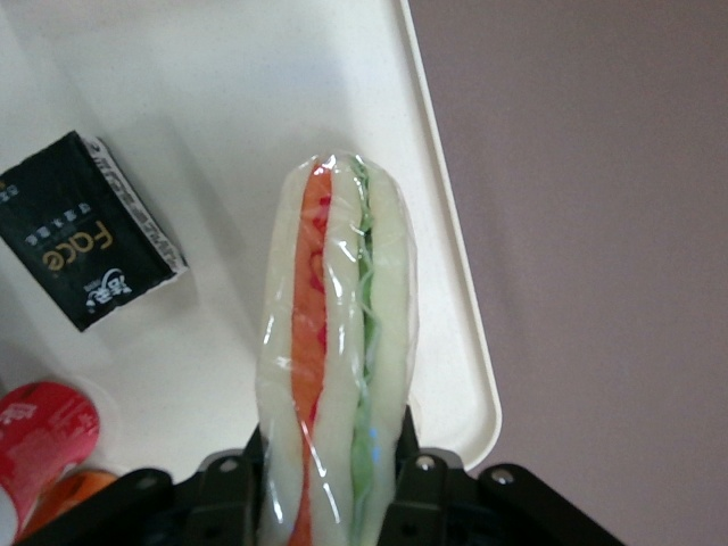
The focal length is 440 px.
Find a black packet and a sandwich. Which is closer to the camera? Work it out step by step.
Black packet: at (87, 233), depth ~ 18.6 cm
Sandwich: at (332, 342), depth ~ 14.0 cm
Compare the depths: 14.0 < 18.6
Closer: sandwich
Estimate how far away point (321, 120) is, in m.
0.210
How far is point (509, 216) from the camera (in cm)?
22.8
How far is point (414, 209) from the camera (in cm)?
22.2
